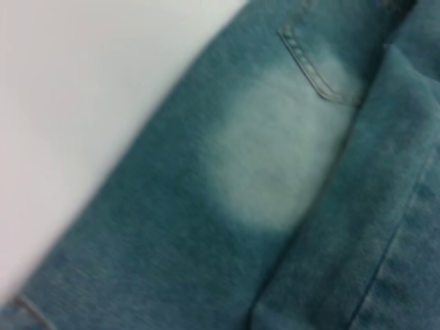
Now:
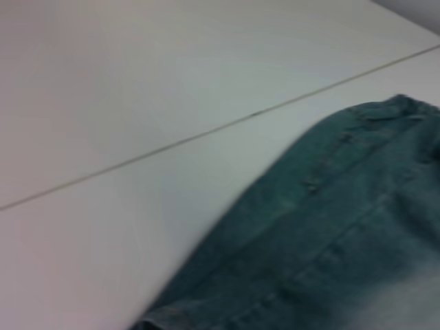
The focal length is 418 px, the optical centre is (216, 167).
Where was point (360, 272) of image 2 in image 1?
[351, 109]
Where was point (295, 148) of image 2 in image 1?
out of view
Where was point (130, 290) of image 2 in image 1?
[87, 144]
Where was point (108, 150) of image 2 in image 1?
out of view
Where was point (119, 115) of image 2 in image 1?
out of view
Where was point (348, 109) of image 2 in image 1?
out of view
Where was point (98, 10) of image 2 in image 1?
out of view
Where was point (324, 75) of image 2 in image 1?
out of view
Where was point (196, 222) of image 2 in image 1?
[160, 59]
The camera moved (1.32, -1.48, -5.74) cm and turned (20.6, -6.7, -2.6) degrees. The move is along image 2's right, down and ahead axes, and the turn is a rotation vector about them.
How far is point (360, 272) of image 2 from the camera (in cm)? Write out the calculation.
Same point in image 1: (351, 109)
Lens distortion: small
Without the rotation = (351, 109) rotated by (-20.6, 6.7, 2.6) degrees = (410, 270)
Disparity in x = 410 − 360 = 50 px
Pixels from centre = 410 − 216 = 194 px
Depth = (focal length × move right − pixels from centre × move ahead) ÷ disparity = (418 × 1.32 − 194 × (-5.74)) ÷ 50 = (551.76 − (-1113.56)) ÷ 50 = 1665.32 ÷ 50 = 33.3 cm
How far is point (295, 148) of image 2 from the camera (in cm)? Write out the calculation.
Same point in image 1: out of view, so can't triangulate
Depth by eye ≈ 43.5 cm
